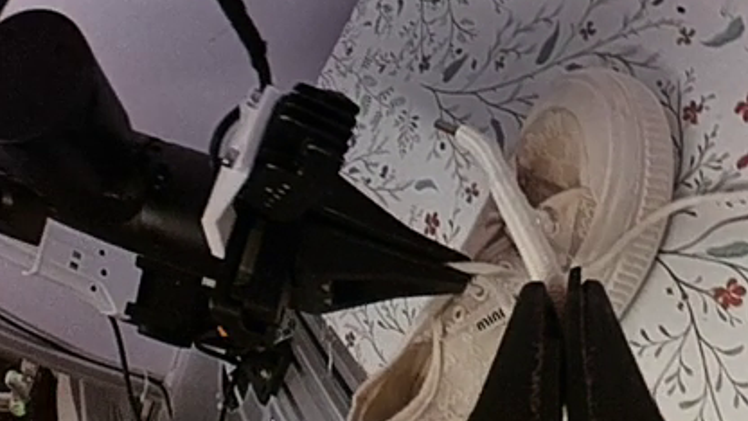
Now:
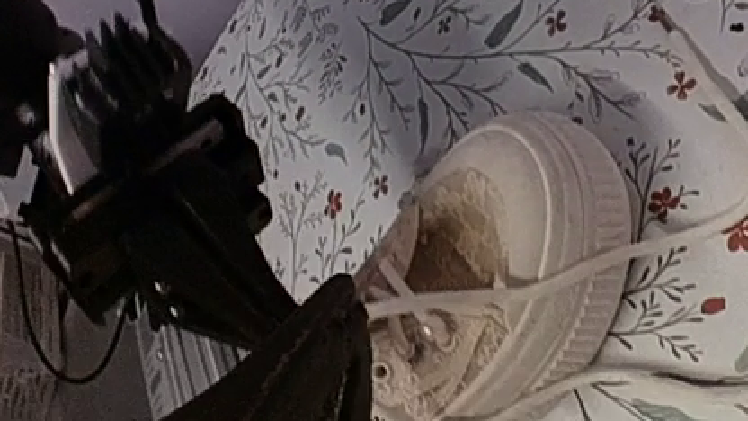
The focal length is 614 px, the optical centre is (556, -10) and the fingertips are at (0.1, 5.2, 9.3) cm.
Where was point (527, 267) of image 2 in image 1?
[600, 163]
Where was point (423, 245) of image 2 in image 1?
[524, 185]
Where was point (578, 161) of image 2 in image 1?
[625, 87]
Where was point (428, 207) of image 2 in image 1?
[522, 153]
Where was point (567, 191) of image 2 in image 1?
[621, 106]
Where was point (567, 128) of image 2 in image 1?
[613, 74]
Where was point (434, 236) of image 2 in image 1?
[529, 177]
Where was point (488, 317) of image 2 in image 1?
[579, 196]
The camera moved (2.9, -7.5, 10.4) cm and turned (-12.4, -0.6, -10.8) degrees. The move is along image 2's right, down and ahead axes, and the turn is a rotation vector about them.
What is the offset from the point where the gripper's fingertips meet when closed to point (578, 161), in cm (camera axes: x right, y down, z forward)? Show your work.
Same point in image 1: (625, 87)
Lens distortion: small
Corrected for the turn = (625, 87) rotated by (12.4, 0.6, 10.8) degrees = (624, -34)
Shift in y = -34 - 161 = -195 px
Pixels from centre = -34 - (-10) = -24 px
Depth = (focal length * move down - pixels from centre * move ahead) / shift = (614 * (-7.5) - (-24) * 10.4) / (-195) = (-4605 - (-249.6)) / (-195) = -4355.4 / (-195) = 22.3 cm
Right of the camera = (x - centre x) * depth / focal length = (578 - 556) * 22.3 / 614 = 0.8 cm
Down from the camera = (y - centre y) * depth / focal length = (161 - (-10)) * 22.3 / 614 = 6.2 cm
Offset = (right, down, depth) - fingertips = (0.8, 6.2, 22.3) - (0.1, 5.2, 9.3) = (0.7, 1.0, 13.0) cm
Between the fingers? no
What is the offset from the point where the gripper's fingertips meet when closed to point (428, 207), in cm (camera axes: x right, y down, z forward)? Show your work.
Same point in image 1: (522, 153)
Lens distortion: significant, but it mostly cancels in the depth
Corrected for the turn = (522, 153) rotated by (12.4, 0.6, 10.8) degrees = (513, 9)
Shift in y = 9 - 207 = -198 px
Pixels from centre = 9 - (-10) = 19 px
Depth = (focal length * move down - pixels from centre * move ahead) / shift = (614 * (-7.5) - 19 * 10.4) / (-198) = (-4605 - 197.6) / (-198) = -4802.6 / (-198) = 24.3 cm
Right of the camera: about -5.3 cm
Down from the camera: about 9.1 cm
Offset = (right, down, depth) - fingertips = (-5.3, 9.1, 24.3) - (0.1, 5.2, 9.3) = (-5.4, 3.9, 15.0) cm
Between the fingers? no
